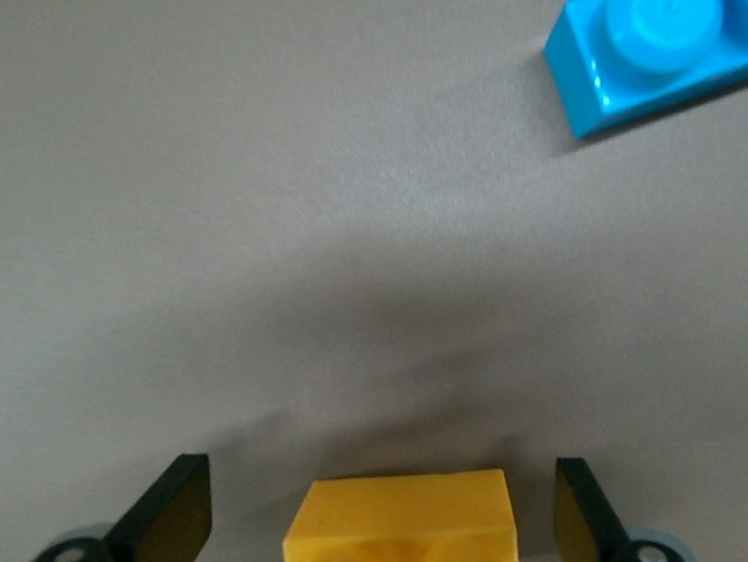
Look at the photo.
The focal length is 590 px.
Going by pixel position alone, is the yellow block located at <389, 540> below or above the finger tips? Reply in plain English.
In the photo, the yellow block located at <389, 540> is below the finger tips.
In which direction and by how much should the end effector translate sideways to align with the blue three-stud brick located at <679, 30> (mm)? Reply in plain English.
The side-to-side move that centers the gripper on the blue three-stud brick located at <679, 30> is 68 mm to the right.
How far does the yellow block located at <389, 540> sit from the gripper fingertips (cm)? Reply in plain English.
Measured from the fingertips, the yellow block located at <389, 540> is 1.8 cm away.
